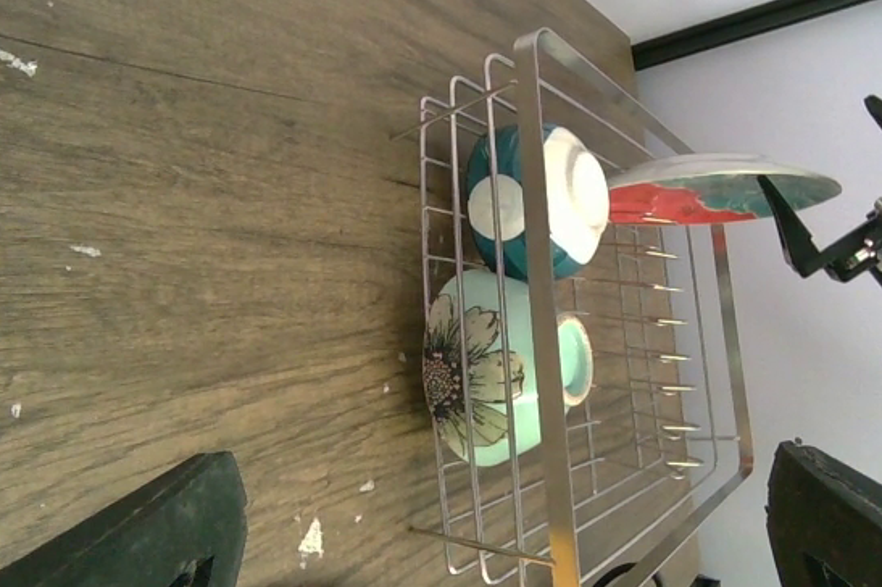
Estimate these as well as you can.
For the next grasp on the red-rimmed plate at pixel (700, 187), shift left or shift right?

right

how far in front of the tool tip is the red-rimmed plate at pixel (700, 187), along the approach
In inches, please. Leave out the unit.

16.2

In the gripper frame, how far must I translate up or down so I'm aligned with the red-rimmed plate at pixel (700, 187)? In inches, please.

down: 3.6

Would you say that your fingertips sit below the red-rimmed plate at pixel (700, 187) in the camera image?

yes

